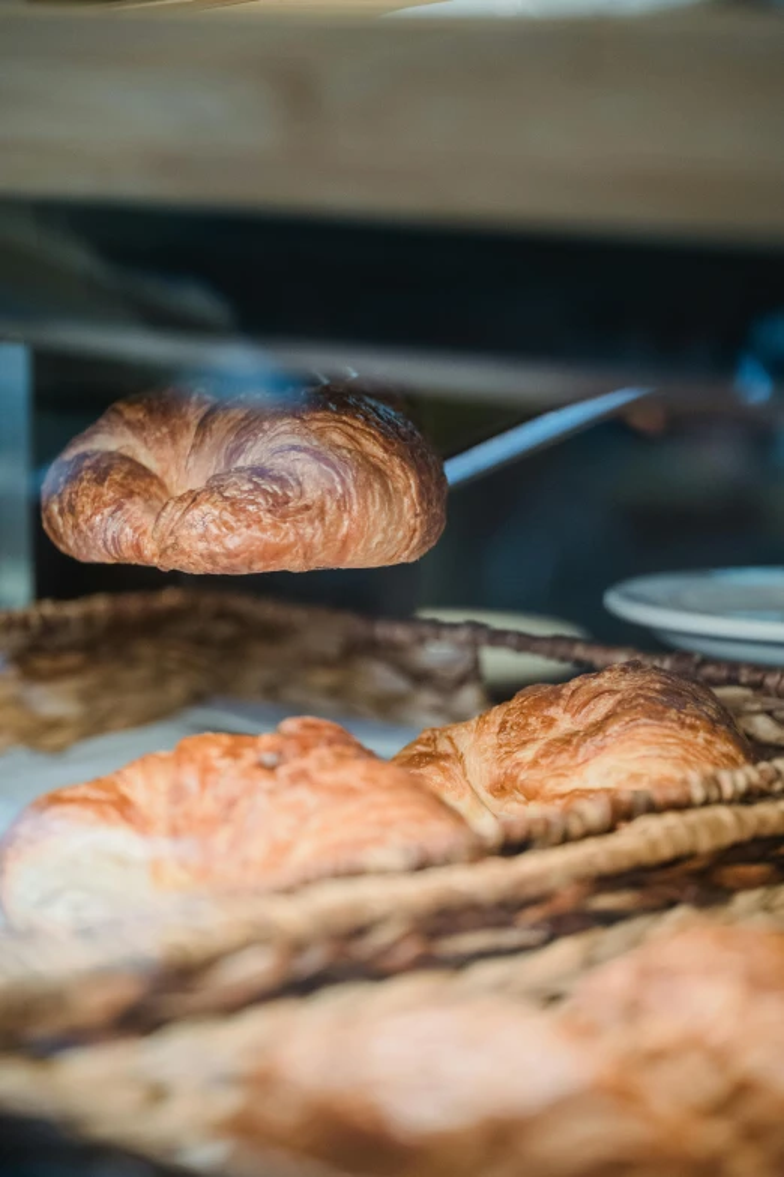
The span of the baked pastry at 247,486 along its longest direction is 13.2 centimeters.
The baked pastry at 247,486 lies at a distance from the metal tong at 536,435 of about 12.1 centimeters.
Seen from the camera, the baked pastry at 247,486 lies at a depth of 49.8 centimeters.
